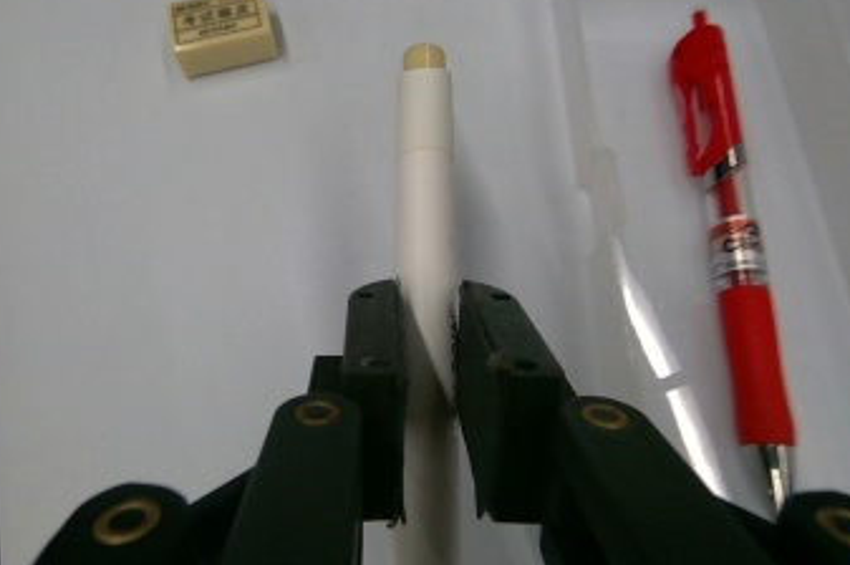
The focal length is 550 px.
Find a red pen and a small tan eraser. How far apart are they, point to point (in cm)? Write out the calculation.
Red pen: at (702, 79), depth ≈ 16.1 cm
Small tan eraser: at (223, 29), depth ≈ 17.5 cm
Offset in the image plane ≈ 14.7 cm
Depth offset = 17.5 − 16.1 = 1.4 cm
Distance = √(offset in the image plane² + depth offset²) = √(14.7² + 1.4²) = 14.8 cm
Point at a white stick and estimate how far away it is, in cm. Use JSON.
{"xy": [427, 538], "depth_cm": 8.4}
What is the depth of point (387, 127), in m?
0.17
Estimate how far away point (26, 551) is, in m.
0.13
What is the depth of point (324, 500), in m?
0.05
